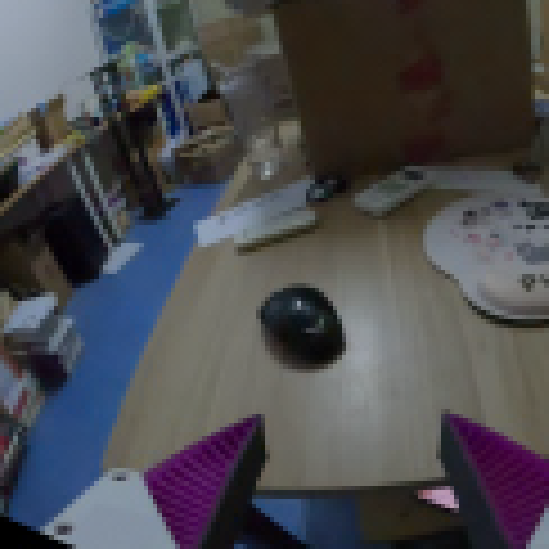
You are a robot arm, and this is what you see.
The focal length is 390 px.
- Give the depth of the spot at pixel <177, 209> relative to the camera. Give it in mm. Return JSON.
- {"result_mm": 2660}
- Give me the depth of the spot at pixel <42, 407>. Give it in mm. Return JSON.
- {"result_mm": 1462}
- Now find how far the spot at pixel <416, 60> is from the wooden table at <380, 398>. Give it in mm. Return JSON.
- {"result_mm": 492}
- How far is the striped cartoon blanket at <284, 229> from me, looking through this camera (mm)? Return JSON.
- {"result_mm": null}
